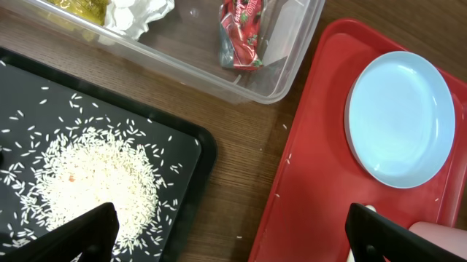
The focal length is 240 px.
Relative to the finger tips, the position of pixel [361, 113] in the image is higher.
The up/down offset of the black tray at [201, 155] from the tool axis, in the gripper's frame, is 6.7cm down.
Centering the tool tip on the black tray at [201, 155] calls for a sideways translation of 3.5cm to the left.
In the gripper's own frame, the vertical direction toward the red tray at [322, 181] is down.
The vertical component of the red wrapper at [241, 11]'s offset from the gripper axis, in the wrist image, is 7.7cm up.
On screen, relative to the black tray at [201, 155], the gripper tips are lower.
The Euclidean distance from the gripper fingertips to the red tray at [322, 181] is 24.0cm.
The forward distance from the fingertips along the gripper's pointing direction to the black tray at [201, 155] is 15.4cm.
